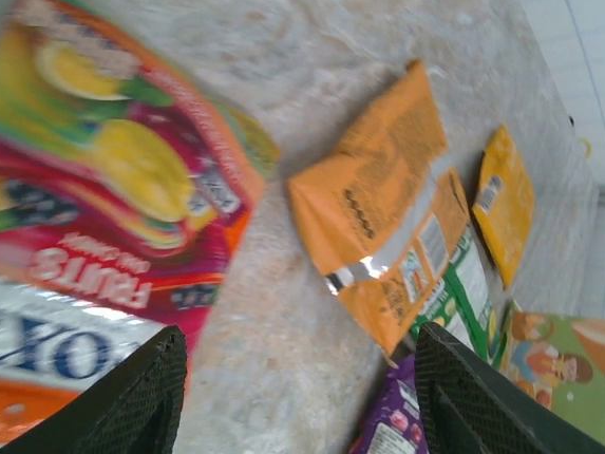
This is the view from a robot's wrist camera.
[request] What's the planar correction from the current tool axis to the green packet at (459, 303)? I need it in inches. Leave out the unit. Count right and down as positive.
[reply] (+5.6, +6.8)
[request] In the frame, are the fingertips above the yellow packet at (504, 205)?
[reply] no
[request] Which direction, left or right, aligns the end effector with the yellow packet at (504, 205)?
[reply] right
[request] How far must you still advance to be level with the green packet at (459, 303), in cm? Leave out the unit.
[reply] 21.2
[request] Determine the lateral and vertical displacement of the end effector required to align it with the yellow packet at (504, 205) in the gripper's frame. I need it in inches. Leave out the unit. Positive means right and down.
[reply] (+8.4, +4.9)
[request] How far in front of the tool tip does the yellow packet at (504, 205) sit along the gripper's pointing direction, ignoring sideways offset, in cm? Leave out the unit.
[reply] 30.8
